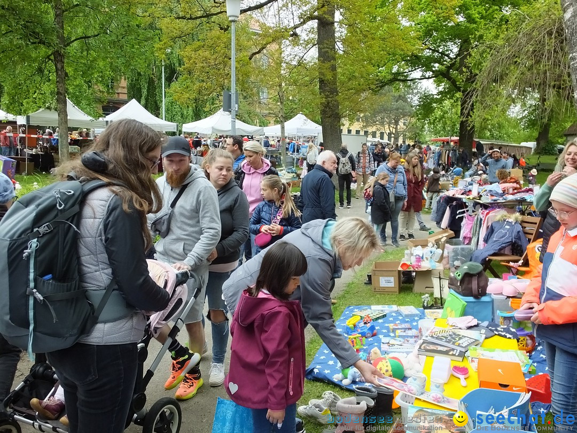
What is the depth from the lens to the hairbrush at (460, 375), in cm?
339.1
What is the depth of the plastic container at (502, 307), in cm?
465.6
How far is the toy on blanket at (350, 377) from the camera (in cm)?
388.9
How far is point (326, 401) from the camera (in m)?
3.473
